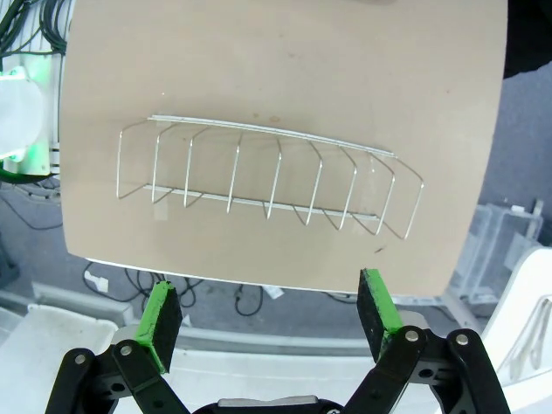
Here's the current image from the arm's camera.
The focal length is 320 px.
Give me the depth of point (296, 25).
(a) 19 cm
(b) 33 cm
b
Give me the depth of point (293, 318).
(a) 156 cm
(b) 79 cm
a
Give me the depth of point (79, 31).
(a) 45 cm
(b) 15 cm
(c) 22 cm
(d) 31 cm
d
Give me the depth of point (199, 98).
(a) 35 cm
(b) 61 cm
a
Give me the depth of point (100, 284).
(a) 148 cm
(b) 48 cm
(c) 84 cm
a
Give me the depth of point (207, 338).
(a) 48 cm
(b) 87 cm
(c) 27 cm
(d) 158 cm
d
